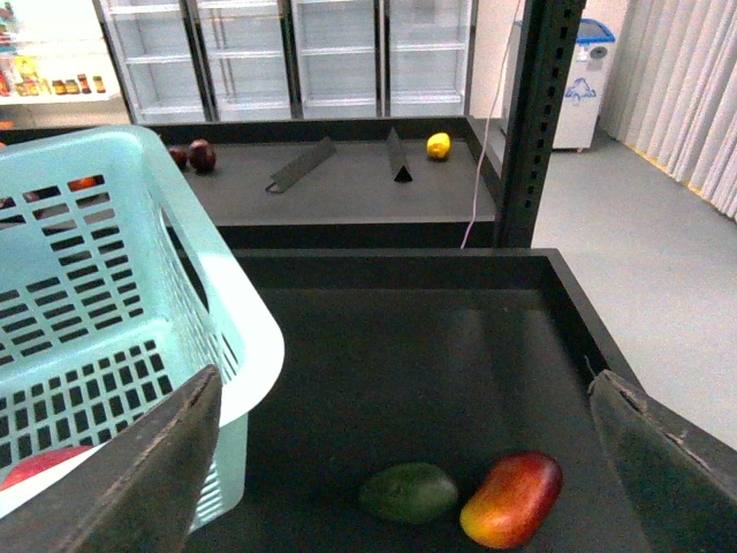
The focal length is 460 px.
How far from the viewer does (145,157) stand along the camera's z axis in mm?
334

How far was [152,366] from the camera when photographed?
421mm

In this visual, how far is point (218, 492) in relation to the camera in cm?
29.9

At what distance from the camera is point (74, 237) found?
0.377 m

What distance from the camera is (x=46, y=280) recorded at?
38.8 cm

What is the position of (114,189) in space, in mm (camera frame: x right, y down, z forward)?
(-205, -75, 368)

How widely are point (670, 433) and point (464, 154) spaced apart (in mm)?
1372

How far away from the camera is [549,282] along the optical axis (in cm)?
76.0

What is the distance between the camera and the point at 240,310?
0.734 ft

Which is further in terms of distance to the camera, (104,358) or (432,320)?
(432,320)

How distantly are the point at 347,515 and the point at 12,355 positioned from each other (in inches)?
13.58

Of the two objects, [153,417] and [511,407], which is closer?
[153,417]

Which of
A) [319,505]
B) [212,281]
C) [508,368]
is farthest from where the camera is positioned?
[508,368]

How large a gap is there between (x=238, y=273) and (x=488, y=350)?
1.707 ft

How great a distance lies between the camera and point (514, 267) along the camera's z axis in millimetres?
791

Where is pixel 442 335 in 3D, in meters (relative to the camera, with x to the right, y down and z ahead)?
(0.115, 0.084, 0.716)

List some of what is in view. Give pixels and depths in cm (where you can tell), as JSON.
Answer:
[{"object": "dark tray", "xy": [403, 334], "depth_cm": 72.0}, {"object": "basket", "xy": [116, 289], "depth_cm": 41.1}, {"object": "dark green avocado", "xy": [409, 492], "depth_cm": 45.2}, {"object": "orange-red mango", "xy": [509, 499], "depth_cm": 43.2}, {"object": "apple", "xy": [35, 467]}, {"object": "black post", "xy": [541, 115], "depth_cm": 67.7}]

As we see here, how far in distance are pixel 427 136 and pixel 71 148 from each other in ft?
4.178
